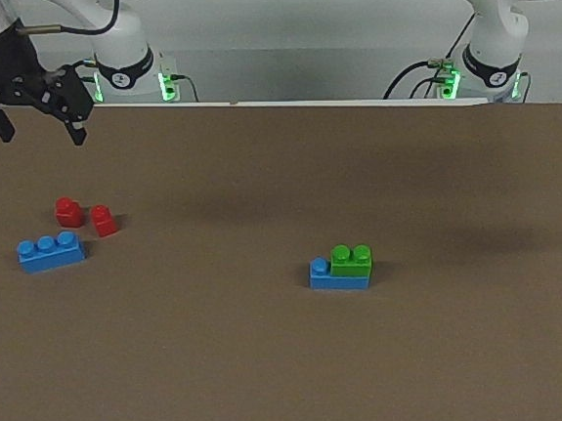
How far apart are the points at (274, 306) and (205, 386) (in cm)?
16.4
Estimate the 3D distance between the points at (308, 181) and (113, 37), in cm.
49.6
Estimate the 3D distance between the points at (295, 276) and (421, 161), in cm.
35.6
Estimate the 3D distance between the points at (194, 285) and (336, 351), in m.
0.258
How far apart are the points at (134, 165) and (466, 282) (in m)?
0.647
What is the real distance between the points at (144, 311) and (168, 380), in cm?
12.7
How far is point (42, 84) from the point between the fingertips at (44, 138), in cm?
10.3
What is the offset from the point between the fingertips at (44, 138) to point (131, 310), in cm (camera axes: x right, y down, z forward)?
3.2, 24.4, 24.0
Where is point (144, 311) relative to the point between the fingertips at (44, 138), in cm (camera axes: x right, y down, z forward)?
5.3, 24.5, 23.8
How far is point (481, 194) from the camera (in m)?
1.116
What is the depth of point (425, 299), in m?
0.988
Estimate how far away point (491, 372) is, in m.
0.917
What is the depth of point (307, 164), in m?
1.153
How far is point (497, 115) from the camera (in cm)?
122.7
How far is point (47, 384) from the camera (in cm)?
89.5
